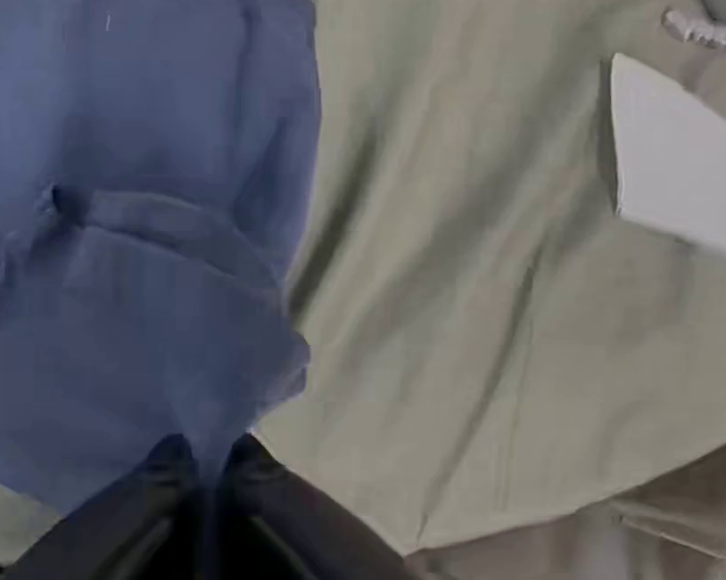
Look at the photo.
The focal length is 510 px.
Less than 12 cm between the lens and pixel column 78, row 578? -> yes
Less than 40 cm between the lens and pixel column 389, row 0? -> yes
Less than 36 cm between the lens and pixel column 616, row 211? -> yes
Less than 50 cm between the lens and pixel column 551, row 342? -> yes
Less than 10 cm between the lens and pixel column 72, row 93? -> no
